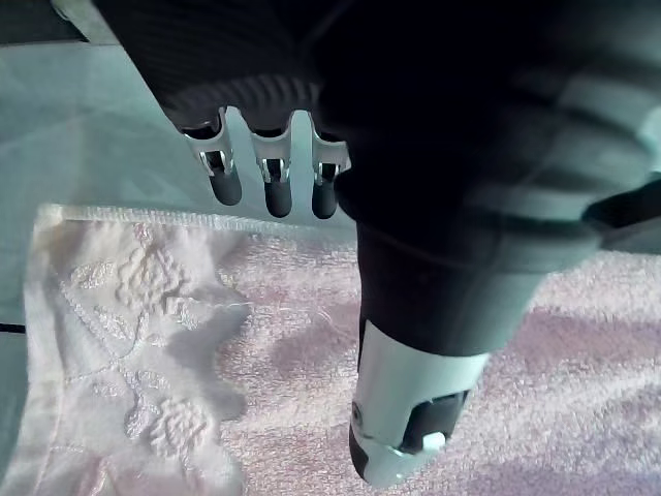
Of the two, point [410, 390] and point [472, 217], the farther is point [410, 390].
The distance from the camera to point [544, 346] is 20 cm.
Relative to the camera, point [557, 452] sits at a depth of 20 cm.
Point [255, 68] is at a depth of 8 cm.
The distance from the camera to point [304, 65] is 6 cm.
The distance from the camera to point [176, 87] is 9 cm.
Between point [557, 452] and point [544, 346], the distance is 6 cm.
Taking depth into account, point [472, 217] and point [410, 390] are 4 cm apart.
